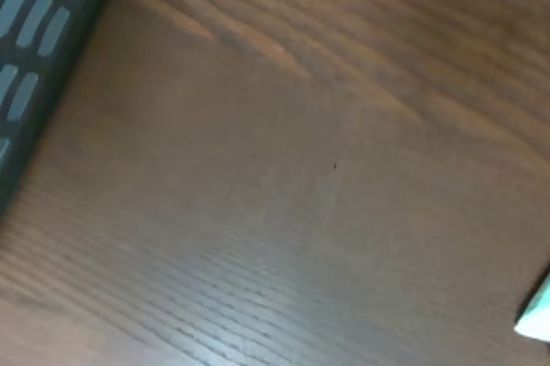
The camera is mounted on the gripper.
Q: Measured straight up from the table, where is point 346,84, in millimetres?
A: roughly 0 millimeters
